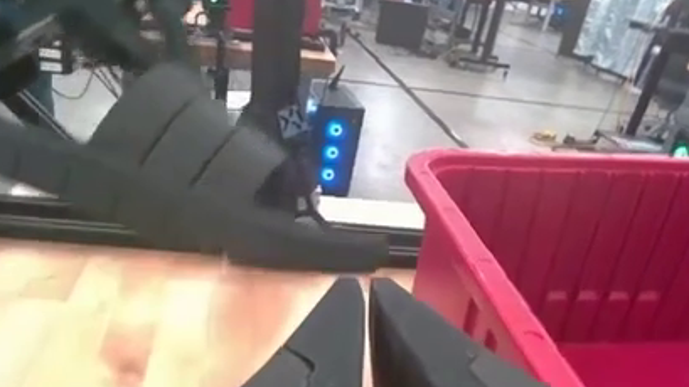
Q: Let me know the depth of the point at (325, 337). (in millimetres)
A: About 79 mm.
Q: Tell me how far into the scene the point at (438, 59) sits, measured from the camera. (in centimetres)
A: About 587.6 cm.
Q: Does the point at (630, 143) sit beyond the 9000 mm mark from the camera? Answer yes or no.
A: No.
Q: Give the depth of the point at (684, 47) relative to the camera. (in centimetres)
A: About 379.6 cm.
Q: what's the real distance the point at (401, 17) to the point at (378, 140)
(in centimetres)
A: About 238.7 cm.
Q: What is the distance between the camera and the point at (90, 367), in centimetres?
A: About 45.0 cm.
